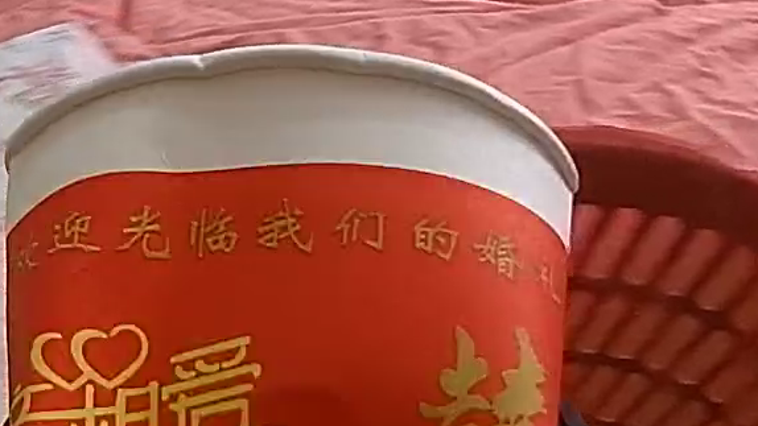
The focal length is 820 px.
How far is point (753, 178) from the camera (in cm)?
29.3
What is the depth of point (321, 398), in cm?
9.2
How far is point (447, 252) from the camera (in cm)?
10.1
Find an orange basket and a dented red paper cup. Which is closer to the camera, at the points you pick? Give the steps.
Orange basket: pixel (757, 360), depth ≈ 32.1 cm
Dented red paper cup: pixel (287, 271), depth ≈ 9.8 cm
Depths: 9.8 < 32.1
Closer to the camera: dented red paper cup
